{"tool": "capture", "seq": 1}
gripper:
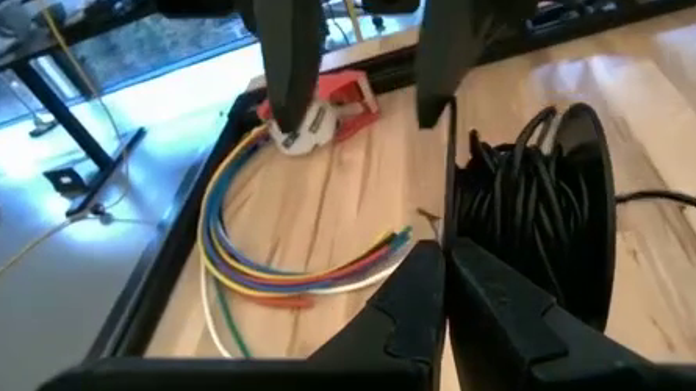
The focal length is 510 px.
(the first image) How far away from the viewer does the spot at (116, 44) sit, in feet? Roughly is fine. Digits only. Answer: 12
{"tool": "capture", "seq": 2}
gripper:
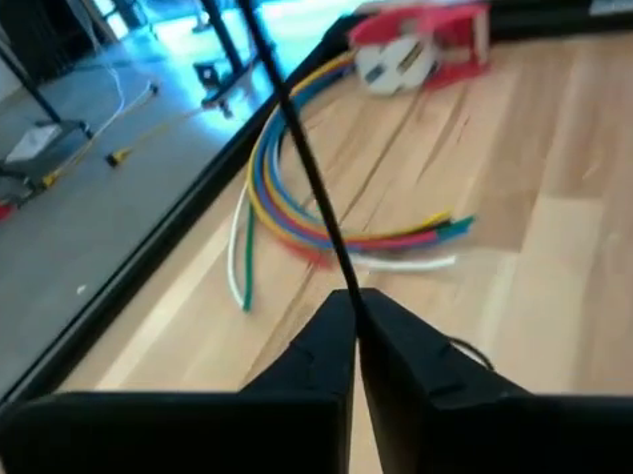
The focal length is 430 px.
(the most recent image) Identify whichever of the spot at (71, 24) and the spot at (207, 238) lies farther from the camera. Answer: spot at (71, 24)
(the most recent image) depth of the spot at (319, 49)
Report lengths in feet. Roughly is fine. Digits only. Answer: 2
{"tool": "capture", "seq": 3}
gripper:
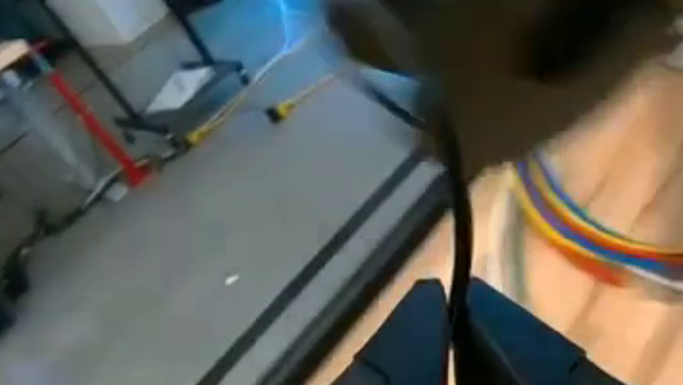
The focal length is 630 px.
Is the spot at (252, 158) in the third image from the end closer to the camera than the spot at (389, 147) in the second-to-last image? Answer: No
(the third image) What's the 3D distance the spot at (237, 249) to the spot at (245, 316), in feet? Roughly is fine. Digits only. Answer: 1
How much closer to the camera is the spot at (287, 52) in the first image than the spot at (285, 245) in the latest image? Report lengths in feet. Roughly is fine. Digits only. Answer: 6
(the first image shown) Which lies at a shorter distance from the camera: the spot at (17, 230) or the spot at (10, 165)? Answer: spot at (17, 230)
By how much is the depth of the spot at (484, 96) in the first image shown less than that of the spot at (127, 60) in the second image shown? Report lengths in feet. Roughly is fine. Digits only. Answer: 11
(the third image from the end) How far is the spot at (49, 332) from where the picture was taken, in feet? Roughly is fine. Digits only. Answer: 6
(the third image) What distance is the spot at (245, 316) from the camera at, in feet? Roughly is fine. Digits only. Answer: 6
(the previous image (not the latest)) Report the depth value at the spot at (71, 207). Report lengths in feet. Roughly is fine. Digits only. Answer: 8
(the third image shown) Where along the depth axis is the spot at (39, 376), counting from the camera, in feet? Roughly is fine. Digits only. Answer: 7
